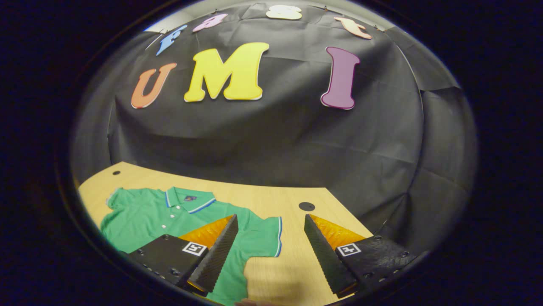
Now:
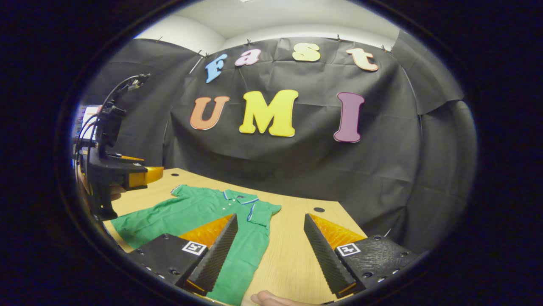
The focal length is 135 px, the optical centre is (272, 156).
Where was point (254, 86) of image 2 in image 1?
[209, 44]
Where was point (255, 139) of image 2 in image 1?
[206, 109]
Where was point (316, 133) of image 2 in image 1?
[294, 95]
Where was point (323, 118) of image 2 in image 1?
[305, 75]
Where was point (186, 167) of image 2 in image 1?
[131, 158]
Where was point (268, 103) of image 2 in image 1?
[224, 60]
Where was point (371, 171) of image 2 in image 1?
[368, 148]
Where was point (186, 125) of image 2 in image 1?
[127, 106]
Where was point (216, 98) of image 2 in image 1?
[161, 68]
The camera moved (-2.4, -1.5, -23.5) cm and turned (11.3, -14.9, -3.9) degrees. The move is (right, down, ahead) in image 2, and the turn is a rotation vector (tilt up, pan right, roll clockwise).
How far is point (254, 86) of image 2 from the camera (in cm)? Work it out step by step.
Same point in image 1: (209, 44)
Lens distortion: too large to triangulate
Depth ≈ 76.5 cm
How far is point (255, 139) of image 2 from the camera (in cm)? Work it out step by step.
Same point in image 1: (206, 109)
Lens distortion: too large to triangulate
Depth ≈ 76.5 cm
